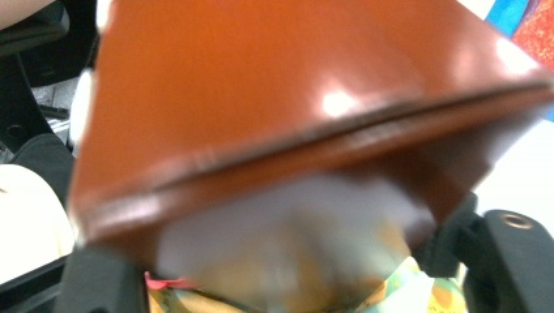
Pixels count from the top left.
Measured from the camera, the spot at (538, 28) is 22.1 centimeters away.
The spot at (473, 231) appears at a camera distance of 8.1 centimeters.
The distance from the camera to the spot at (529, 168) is 21.5 centimeters.
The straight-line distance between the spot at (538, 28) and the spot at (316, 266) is 27.7 centimeters.
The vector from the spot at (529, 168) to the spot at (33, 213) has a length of 41.1 centimeters.
